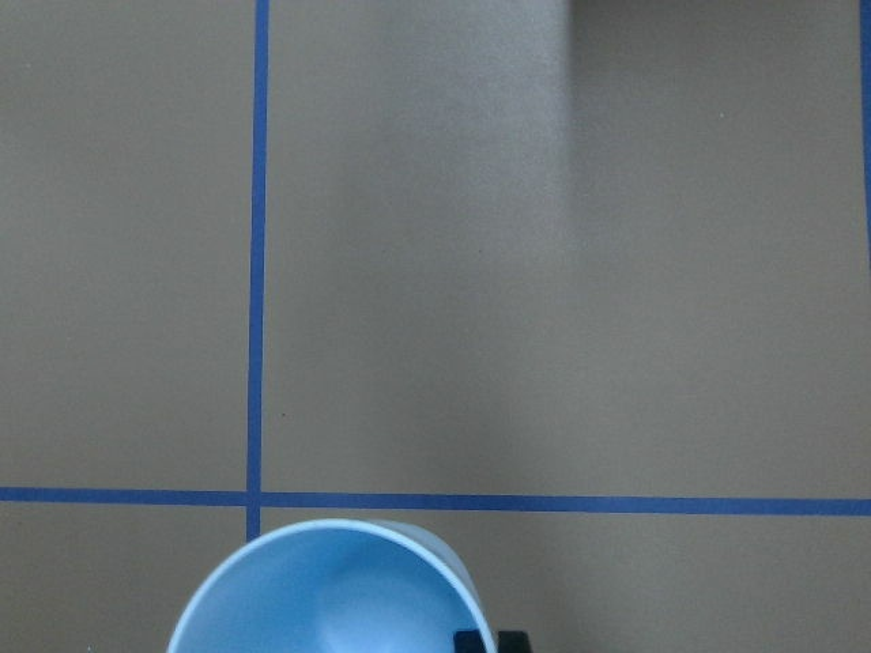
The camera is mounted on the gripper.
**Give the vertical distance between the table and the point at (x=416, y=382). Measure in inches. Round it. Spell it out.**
Zero inches.

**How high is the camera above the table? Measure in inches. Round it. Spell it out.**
Sixteen inches.

